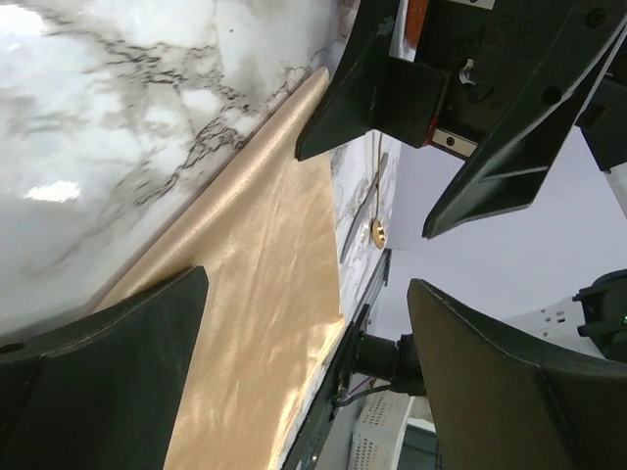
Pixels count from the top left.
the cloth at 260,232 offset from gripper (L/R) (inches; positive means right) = -0.9
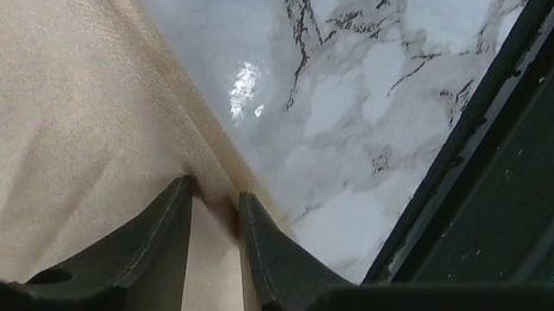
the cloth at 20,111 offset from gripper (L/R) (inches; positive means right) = -2.2
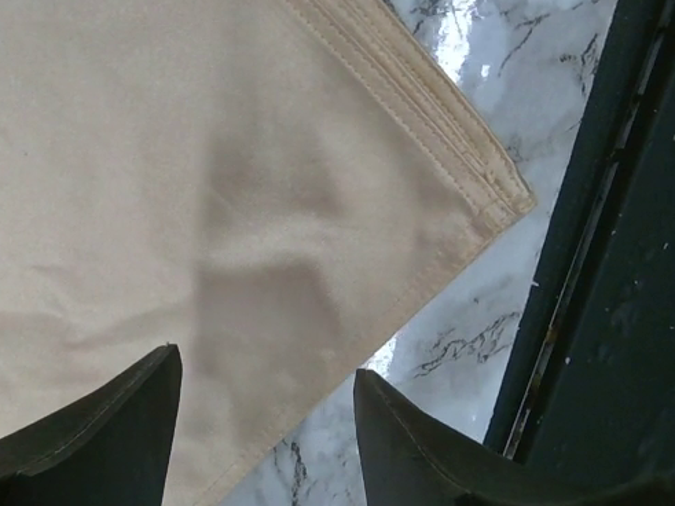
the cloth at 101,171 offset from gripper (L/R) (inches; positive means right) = -2.1
